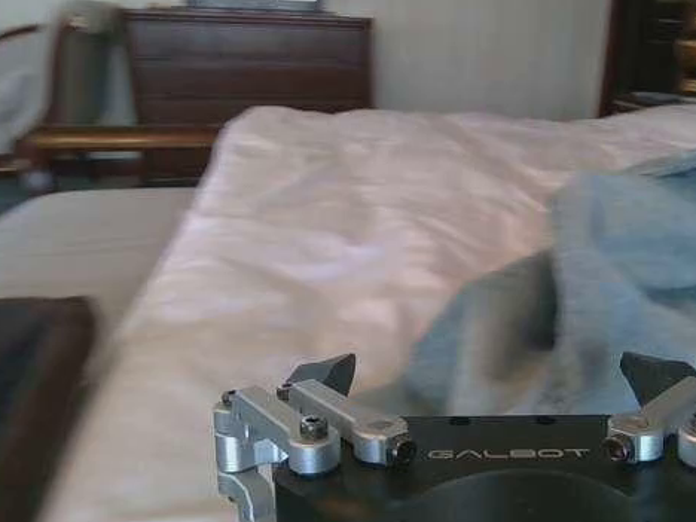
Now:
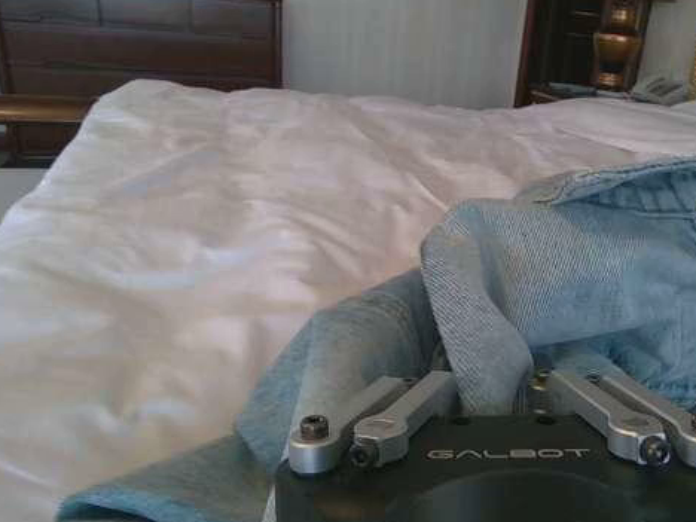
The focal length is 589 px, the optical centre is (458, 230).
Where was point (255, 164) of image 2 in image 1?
[371, 177]
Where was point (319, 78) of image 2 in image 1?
[406, 97]
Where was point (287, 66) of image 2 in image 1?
[378, 88]
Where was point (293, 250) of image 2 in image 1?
[420, 247]
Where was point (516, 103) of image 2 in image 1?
[600, 114]
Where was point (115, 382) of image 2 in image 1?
[304, 343]
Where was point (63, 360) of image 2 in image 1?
[264, 326]
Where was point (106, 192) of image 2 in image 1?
[258, 203]
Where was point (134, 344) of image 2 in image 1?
[310, 317]
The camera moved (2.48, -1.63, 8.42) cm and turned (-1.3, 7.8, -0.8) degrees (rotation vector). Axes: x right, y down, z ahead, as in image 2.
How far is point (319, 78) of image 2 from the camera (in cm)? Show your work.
In image 1: (406, 97)
Lens distortion: small
With the camera's turn undone = (406, 97) rotated by (1.3, -7.8, 0.8) degrees = (325, 79)
Parallax in x = 325 - 319 = 6 px, too small to triangulate
Depth by eye ≈ 339.6 cm
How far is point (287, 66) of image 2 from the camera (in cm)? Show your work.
In image 1: (378, 88)
Lens distortion: small
With the camera's turn undone = (378, 88) rotated by (1.3, -7.8, 0.8) degrees = (296, 68)
Parallax in x = 296 - 287 = 9 px, too small to triangulate
Depth by eye ≈ 330.3 cm
